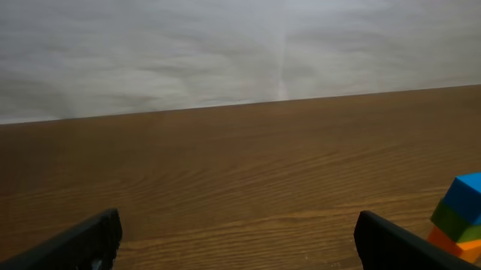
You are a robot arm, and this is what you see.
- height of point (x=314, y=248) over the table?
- 0.0 cm.
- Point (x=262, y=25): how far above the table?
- 19.4 cm.
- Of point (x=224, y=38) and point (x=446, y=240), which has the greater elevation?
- Point (x=224, y=38).
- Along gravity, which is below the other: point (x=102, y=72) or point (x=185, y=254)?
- Point (x=185, y=254).
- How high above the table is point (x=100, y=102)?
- 3.3 cm.
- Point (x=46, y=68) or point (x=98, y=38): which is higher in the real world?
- Point (x=98, y=38).
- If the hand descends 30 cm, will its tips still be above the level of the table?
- No.
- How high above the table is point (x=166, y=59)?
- 12.7 cm.
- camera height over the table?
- 25.5 cm.
